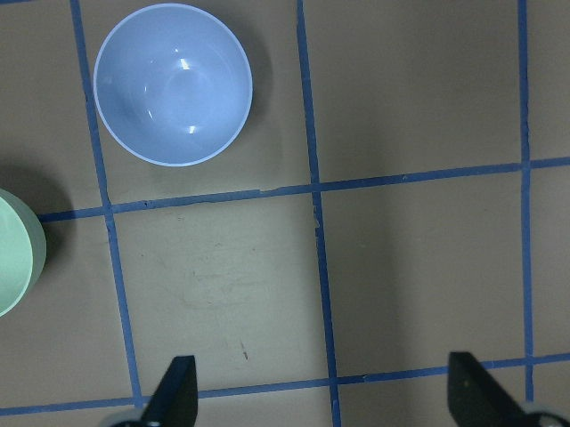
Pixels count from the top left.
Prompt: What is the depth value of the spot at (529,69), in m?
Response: Roughly 0.46 meters.

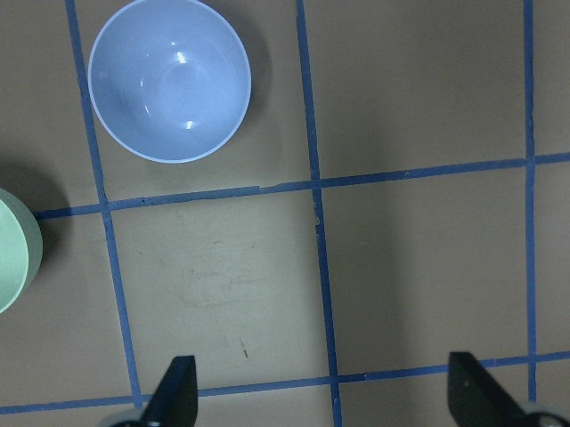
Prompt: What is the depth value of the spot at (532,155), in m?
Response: Roughly 0.46 meters.

